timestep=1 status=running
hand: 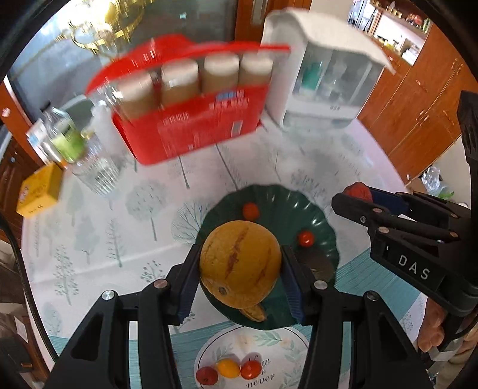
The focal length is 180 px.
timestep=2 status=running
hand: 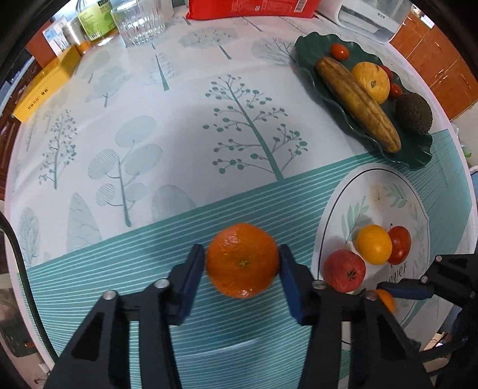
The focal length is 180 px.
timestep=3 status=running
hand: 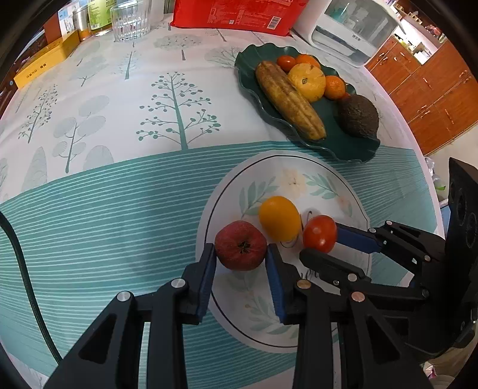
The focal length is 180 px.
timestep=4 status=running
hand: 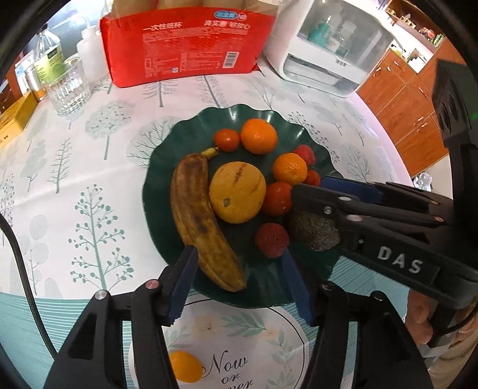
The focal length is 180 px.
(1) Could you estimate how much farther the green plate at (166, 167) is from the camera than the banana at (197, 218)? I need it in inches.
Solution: about 1.3 inches
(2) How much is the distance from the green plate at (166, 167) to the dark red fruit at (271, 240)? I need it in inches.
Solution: about 5.0 inches
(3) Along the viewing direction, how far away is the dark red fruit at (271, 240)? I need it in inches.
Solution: about 6.5 inches
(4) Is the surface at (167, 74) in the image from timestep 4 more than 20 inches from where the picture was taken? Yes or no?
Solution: no
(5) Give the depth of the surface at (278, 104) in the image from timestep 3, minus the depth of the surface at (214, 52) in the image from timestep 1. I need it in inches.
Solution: -1.2 inches
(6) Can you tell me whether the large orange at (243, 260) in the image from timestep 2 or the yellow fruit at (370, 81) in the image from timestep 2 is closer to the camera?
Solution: the large orange
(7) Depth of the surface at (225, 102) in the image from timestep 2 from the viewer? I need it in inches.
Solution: about 6.1 inches
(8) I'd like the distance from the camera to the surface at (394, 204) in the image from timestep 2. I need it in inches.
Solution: about 5.7 inches
